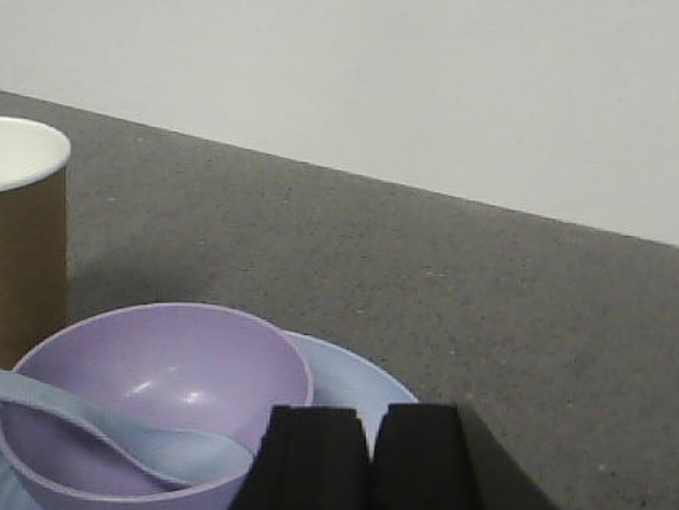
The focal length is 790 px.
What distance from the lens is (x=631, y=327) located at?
0.538 metres

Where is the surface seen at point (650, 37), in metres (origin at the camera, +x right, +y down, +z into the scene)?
(0.236, -0.165, 0.595)

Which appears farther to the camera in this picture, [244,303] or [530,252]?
[530,252]

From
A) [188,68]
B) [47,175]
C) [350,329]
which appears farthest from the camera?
[188,68]

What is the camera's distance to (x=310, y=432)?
10.5 cm

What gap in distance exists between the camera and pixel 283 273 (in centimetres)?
56.6

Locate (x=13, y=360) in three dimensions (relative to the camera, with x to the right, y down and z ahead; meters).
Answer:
(-0.167, 0.054, 0.419)

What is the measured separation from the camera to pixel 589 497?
39.6cm

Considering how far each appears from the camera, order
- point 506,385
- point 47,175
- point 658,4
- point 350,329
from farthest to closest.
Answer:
point 658,4 → point 350,329 → point 506,385 → point 47,175

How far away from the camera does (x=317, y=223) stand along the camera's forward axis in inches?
25.15

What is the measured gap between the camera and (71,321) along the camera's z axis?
1.641 feet

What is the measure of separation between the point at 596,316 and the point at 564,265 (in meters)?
0.070

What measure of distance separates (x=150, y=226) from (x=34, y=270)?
215mm

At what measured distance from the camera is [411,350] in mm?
495

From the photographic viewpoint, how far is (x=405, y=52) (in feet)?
2.192

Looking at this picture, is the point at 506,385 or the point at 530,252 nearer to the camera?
the point at 506,385

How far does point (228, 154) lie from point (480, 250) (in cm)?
26.8

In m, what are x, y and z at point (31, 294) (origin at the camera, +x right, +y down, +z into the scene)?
(-0.154, 0.020, 0.406)

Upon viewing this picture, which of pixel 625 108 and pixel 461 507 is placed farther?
pixel 625 108

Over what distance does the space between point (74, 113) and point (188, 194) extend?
21.9cm

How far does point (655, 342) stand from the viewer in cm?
52.4

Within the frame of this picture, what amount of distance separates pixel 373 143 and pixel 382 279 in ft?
0.622

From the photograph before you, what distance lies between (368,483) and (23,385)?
280 millimetres
